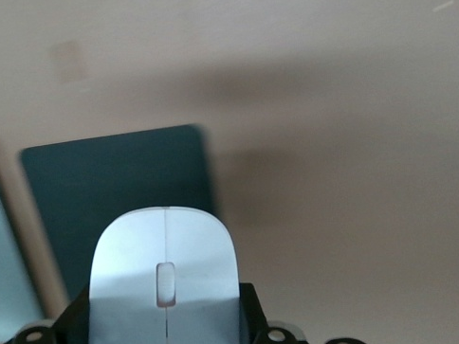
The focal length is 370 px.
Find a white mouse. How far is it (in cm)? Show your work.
Pixel: (164, 280)
Opposite edges: (89, 296), (238, 296)
Apparent size = 238 - 89 = 149 px
Physical size ≈ 5.7 cm
Distance = focal length · physical size / apparent size = 370 · 5.7 / 149 = 14.2 cm
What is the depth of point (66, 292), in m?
0.360
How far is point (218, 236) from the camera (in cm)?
14.6
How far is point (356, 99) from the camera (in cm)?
26.9
